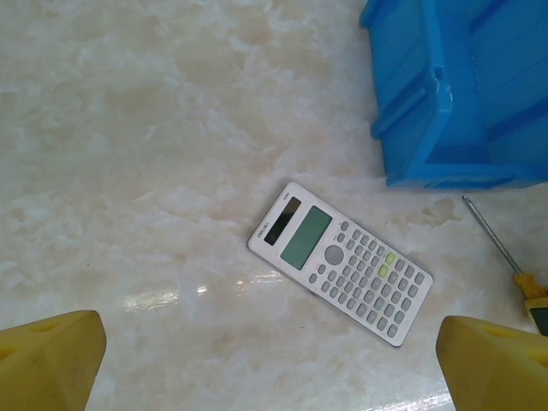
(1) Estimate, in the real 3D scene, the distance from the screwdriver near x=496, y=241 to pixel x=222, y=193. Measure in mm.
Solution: 293 millimetres
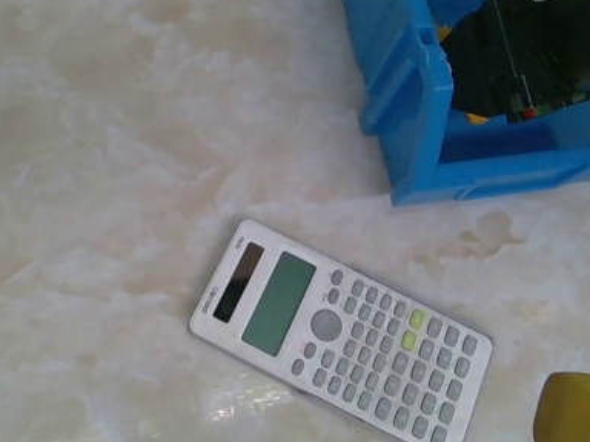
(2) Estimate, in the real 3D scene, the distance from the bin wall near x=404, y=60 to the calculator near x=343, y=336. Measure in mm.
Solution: 162 millimetres
